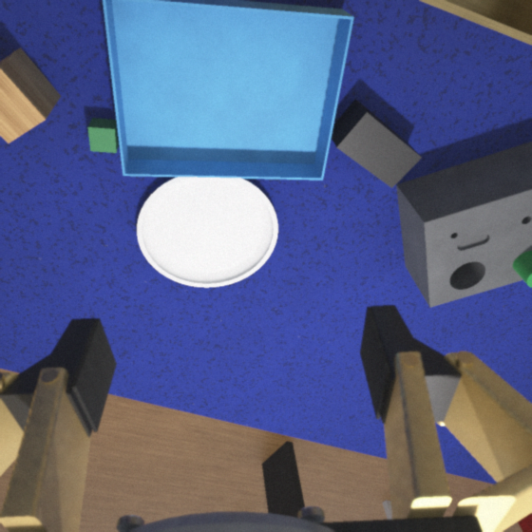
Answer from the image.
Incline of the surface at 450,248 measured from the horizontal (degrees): 0
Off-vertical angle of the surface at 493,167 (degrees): 0
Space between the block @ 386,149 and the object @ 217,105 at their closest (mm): 6
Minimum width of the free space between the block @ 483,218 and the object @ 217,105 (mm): 91
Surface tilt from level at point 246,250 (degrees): 0
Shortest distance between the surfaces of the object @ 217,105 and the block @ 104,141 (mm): 4
